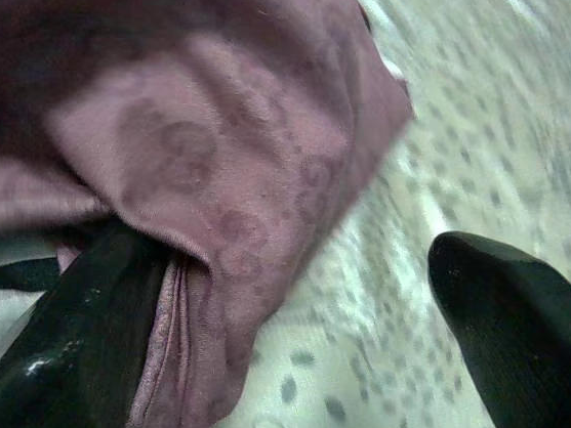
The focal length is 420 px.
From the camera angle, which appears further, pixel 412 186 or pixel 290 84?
pixel 412 186

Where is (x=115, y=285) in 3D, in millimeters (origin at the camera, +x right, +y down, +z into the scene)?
(-28, 11, 67)

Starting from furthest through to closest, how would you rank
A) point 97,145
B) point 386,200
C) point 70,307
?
point 386,200
point 97,145
point 70,307

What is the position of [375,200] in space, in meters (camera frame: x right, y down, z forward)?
(0.040, -0.006, 0.189)

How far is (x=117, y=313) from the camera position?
6.8cm

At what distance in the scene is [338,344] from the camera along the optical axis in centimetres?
15.0

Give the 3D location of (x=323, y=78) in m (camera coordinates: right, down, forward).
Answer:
(0.010, -0.038, 0.116)

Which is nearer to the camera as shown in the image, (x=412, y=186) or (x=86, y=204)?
(x=86, y=204)

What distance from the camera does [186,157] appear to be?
0.093 meters

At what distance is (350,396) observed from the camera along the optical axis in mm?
141

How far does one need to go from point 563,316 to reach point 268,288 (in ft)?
0.194

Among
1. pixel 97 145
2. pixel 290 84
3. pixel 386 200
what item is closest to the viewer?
pixel 97 145

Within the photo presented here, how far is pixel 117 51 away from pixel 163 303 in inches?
2.24

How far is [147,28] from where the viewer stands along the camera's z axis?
0.092m

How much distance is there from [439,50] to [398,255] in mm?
160

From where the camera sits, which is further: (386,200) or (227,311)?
(386,200)

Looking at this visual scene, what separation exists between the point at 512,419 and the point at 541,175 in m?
0.190

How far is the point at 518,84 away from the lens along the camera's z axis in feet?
0.877

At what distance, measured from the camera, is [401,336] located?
0.516 feet

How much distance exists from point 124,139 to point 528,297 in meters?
0.080

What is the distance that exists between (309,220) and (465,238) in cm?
3.8

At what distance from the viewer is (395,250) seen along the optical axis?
0.177 meters

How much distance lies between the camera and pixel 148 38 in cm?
9.4
